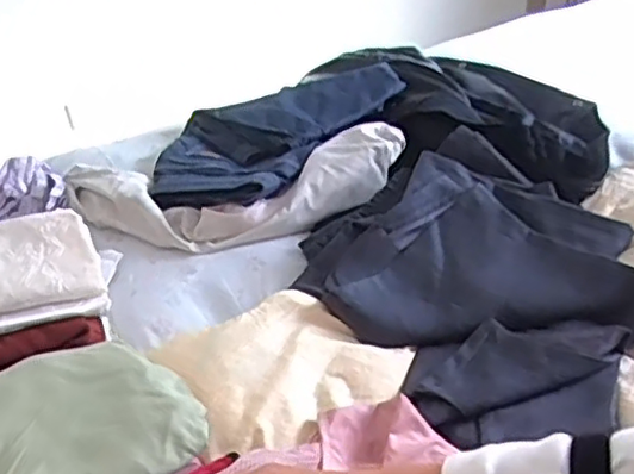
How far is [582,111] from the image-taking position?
1192 millimetres

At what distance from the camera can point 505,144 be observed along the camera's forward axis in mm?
1033

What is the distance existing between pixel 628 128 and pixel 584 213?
143.5 cm

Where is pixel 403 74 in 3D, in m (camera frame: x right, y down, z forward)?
(0.143, -0.271, 1.268)

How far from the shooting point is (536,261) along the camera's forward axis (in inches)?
33.33

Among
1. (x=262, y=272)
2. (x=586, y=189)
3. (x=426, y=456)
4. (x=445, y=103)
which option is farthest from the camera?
(x=445, y=103)

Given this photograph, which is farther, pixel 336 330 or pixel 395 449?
pixel 336 330

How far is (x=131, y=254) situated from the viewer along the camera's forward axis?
37.46 inches

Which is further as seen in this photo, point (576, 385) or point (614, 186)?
point (614, 186)

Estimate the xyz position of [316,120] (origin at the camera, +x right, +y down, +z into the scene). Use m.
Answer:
(-0.001, -0.176, 1.144)

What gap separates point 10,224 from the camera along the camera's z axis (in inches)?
33.06

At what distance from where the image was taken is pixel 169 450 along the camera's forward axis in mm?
616

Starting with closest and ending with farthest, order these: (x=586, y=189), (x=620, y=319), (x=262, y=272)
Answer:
(x=620, y=319) < (x=262, y=272) < (x=586, y=189)

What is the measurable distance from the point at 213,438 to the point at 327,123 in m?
0.594

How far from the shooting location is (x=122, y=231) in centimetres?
97.6

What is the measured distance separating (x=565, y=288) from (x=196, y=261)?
1.411 feet

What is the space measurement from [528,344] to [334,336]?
19.3 cm

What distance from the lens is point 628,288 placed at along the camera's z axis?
31.99 inches

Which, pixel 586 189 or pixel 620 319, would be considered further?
pixel 586 189

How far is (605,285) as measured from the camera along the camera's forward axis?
81.7 centimetres

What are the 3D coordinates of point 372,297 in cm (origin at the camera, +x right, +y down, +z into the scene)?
(5.9, 6.5, 82.0)

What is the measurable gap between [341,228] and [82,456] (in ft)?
1.380
